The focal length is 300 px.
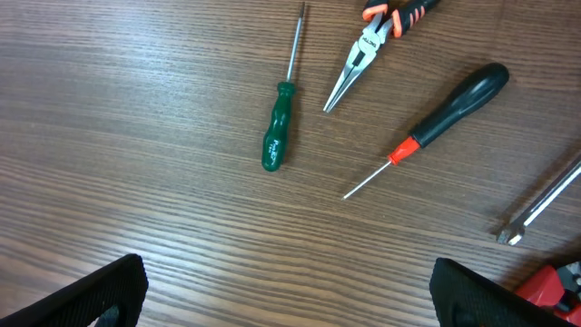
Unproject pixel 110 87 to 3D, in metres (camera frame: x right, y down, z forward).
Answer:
(-0.171, -0.072, 0.281)

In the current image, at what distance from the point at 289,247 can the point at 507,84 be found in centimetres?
21.6

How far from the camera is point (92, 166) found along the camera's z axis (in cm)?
29.6

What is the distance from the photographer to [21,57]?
29.7 centimetres

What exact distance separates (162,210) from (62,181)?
4.66 inches

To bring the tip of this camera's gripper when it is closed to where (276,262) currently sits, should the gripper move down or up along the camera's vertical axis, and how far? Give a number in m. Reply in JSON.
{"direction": "down", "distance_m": 0.056}

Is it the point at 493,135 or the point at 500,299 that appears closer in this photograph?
the point at 500,299

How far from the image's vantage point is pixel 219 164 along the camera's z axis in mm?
269

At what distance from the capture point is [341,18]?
0.235 meters

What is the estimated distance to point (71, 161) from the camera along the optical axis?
0.300m

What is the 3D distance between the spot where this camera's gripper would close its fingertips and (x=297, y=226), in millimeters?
168

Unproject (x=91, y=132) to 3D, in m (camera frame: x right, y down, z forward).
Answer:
(-0.196, -0.030, 0.291)

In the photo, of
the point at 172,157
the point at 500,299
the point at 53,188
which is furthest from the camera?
the point at 53,188

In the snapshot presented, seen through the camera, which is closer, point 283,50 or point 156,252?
point 283,50

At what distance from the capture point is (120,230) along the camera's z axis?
0.976 feet

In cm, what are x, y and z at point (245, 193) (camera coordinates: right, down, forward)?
(-3.8, 2.8, 26.7)

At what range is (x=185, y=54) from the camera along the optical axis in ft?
0.865

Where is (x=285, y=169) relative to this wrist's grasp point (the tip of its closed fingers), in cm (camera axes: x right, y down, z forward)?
(-0.2, -2.9, 16.3)

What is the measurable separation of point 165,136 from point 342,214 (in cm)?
17.7

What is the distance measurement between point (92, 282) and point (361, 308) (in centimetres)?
24.0

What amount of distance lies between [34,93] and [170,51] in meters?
0.160

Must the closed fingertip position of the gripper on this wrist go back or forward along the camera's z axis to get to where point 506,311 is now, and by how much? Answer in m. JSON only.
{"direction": "back", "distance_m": 0.031}

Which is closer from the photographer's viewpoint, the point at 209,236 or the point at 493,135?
the point at 493,135

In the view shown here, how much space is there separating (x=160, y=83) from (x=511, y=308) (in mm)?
286

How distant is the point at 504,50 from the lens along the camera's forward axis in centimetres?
21.5

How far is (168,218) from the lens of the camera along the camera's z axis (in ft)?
0.936

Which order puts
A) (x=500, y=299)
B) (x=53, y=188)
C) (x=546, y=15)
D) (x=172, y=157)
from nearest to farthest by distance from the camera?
(x=500, y=299) → (x=546, y=15) → (x=172, y=157) → (x=53, y=188)
